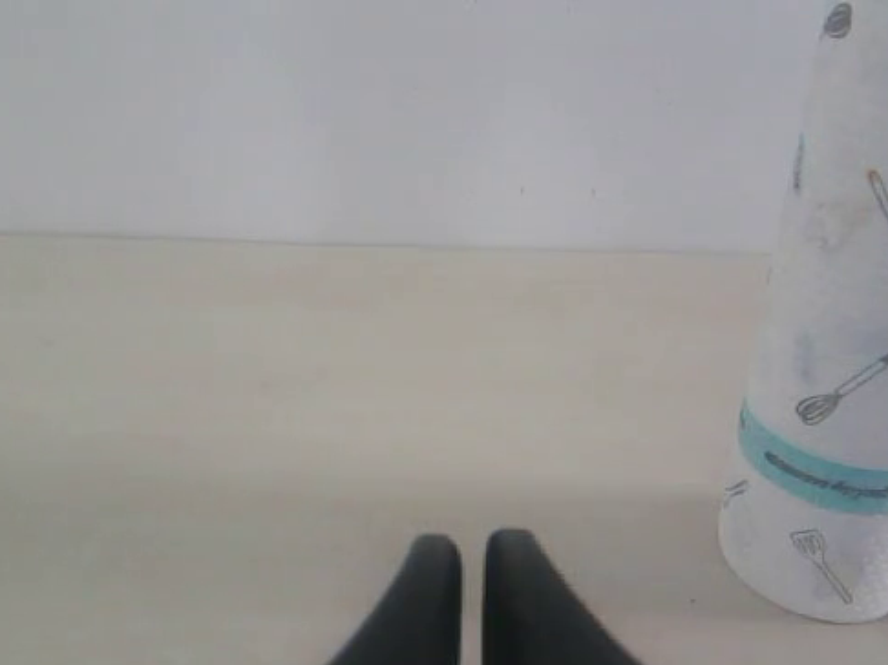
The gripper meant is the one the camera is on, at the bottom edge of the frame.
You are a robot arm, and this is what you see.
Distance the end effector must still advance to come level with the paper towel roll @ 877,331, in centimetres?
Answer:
Around 19.1 centimetres to go.
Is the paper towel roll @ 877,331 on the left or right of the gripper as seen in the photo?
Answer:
Hmm, right.
